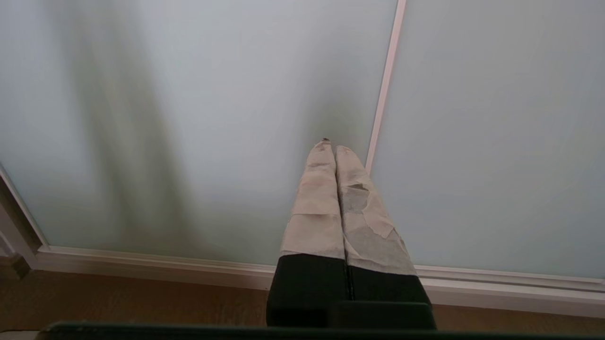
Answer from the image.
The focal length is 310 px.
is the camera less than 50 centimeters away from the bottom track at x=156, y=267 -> No.
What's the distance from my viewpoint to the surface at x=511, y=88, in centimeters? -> 47.5 centimeters.
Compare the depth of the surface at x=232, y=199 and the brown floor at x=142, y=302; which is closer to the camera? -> The surface at x=232, y=199.
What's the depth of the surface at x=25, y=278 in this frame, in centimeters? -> 78.5 centimeters.
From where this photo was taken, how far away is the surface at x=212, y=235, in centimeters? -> 72.0 centimeters.
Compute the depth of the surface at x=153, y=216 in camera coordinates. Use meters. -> 0.700 meters.
